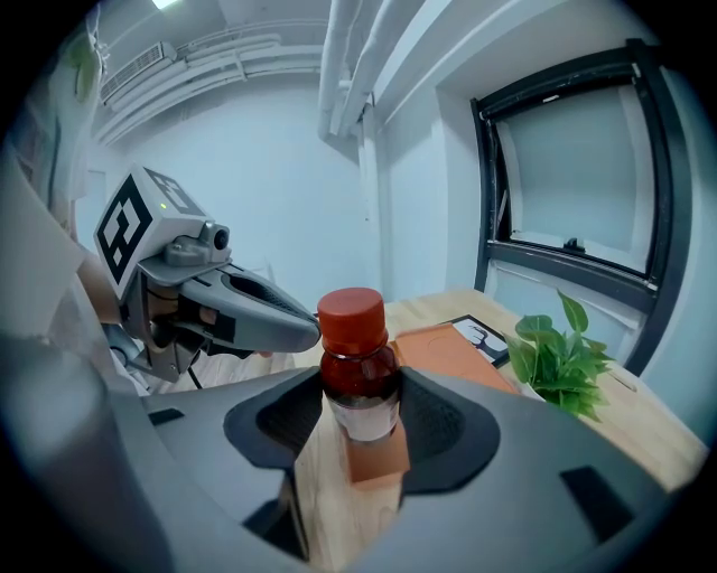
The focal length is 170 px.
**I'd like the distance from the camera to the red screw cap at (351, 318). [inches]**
around 3.1 in

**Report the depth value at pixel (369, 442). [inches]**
around 4.1 in

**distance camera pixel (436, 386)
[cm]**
around 7.4 cm

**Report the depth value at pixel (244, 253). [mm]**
around 1579 mm

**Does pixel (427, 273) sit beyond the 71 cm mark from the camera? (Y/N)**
Y

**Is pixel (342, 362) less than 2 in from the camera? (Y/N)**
N

